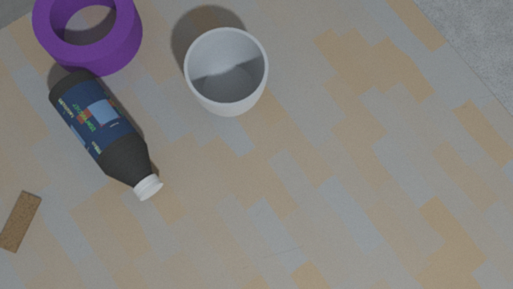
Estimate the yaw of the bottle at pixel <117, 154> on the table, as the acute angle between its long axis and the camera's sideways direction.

51 degrees

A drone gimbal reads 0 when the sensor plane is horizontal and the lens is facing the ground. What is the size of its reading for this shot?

14 degrees

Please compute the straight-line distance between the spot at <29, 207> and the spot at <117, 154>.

12.9cm

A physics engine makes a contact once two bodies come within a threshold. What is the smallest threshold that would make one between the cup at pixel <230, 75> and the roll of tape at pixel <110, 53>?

7.8cm

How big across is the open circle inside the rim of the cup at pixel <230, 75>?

8.2cm

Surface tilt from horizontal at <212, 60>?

77 degrees

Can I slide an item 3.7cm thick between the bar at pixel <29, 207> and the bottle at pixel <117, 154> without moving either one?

Yep

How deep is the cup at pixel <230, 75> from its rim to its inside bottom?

7.1cm

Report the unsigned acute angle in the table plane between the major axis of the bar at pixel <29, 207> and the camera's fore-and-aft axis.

18 degrees

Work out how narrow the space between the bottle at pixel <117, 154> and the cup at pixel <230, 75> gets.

7.3cm

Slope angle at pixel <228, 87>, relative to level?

0 degrees

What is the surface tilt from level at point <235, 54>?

78 degrees

